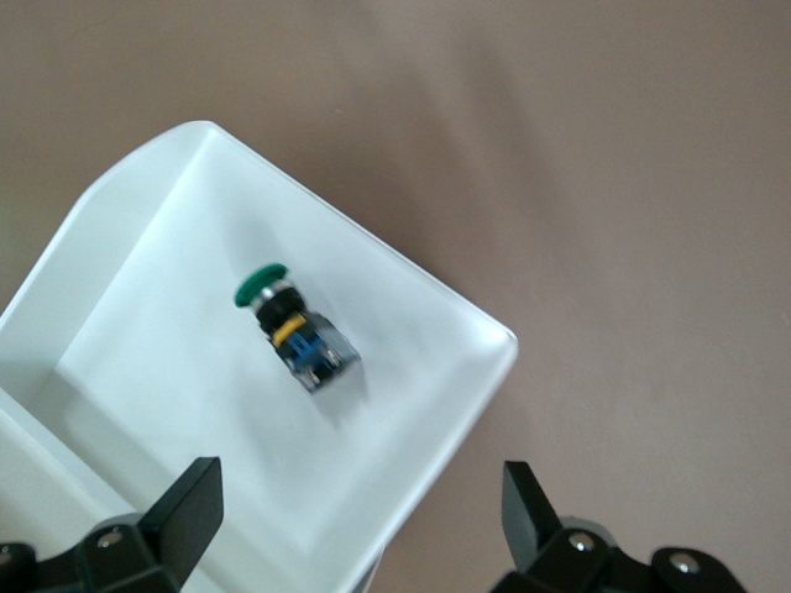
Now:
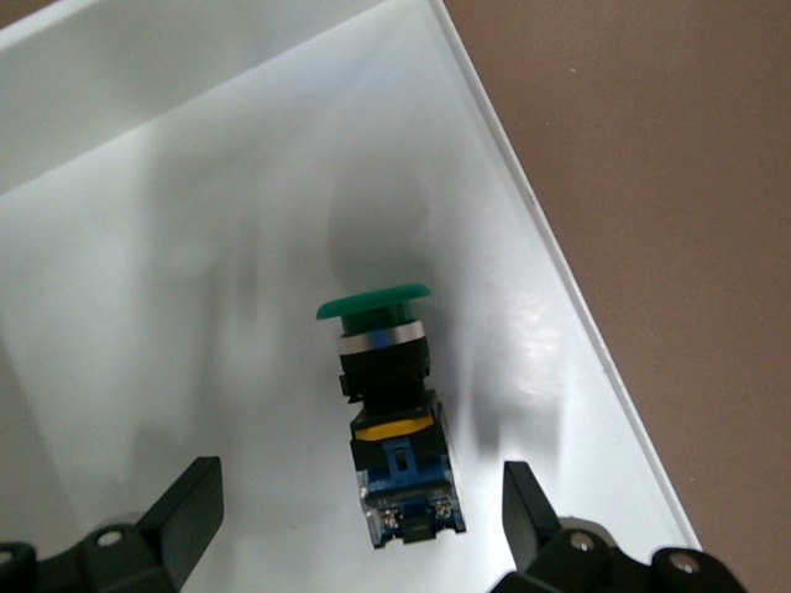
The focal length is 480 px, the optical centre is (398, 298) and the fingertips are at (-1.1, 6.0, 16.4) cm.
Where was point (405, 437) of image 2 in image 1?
[294, 332]
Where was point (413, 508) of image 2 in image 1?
[318, 365]
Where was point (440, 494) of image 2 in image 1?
[325, 350]
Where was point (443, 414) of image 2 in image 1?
[319, 317]
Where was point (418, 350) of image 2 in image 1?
[289, 293]
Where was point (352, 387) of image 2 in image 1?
[266, 326]
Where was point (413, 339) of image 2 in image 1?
[285, 288]
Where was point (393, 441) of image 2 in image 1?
[290, 337]
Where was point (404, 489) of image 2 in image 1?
[308, 357]
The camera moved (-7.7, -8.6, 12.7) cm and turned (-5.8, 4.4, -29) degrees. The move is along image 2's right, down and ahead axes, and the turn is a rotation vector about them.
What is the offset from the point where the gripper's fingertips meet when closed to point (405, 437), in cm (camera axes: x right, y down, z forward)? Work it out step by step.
In image 1: (294, 332)
Lens distortion: small
Corrected for the turn = (294, 332) rotated by (5.8, -4.4, 29) degrees = (264, 220)
Shift in y = 220 - 437 = -217 px
Pixels from centre = 220 - 298 = -78 px
Depth = (focal length · move down - pixels from centre · move ahead) / shift = (480 · (-8.6) - (-78) · 12.7) / (-217) = (-4128 - (-990.6)) / (-217) = -3137.4 / (-217) = 14.5 cm
Right of the camera = (x - centre x) · depth / focal length = (405 - 398) · 14.5 / 480 = 0.2 cm
Down from the camera = (y - centre y) · depth / focal length = (437 - 298) · 14.5 / 480 = 4.2 cm
Offset = (right, down, depth) - fingertips = (0.2, 4.2, 14.5) - (-1.1, 6.0, 16.4) = (1.3, -1.8, -1.9) cm
Is that point where the fingertips would close? no
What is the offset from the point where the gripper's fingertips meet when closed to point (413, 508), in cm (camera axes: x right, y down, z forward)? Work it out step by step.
In image 1: (318, 365)
Lens distortion: small
Corrected for the turn = (318, 365) rotated by (5.8, -4.4, 29) degrees = (271, 262)
Shift in y = 262 - 508 = -246 px
Pixels from centre = 262 - 298 = -36 px
Depth = (focal length · move down - pixels from centre · move ahead) / shift = (480 · (-8.6) - (-36) · 12.7) / (-246) = (-4128 - (-457.2)) / (-246) = -3670.8 / (-246) = 14.9 cm
Right of the camera = (x - centre x) · depth / focal length = (413 - 398) · 14.9 / 480 = 0.5 cm
Down from the camera = (y - centre y) · depth / focal length = (508 - 298) · 14.9 / 480 = 6.5 cm
Offset = (right, down, depth) - fingertips = (0.5, 6.5, 14.9) - (-1.1, 6.0, 16.4) = (1.6, 0.5, -1.5) cm
Is that point where the fingertips would close? yes
